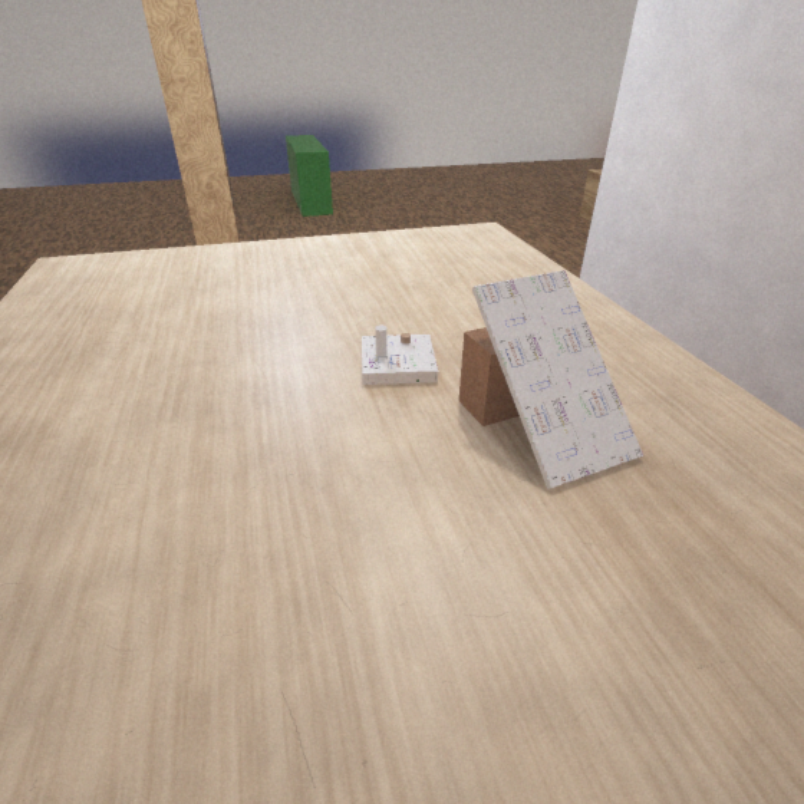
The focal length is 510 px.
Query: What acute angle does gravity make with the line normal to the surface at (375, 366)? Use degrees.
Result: 2°
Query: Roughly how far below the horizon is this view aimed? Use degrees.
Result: 35°
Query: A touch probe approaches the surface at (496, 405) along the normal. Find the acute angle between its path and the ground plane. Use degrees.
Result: 0°
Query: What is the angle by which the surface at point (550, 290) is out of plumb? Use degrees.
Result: 50°
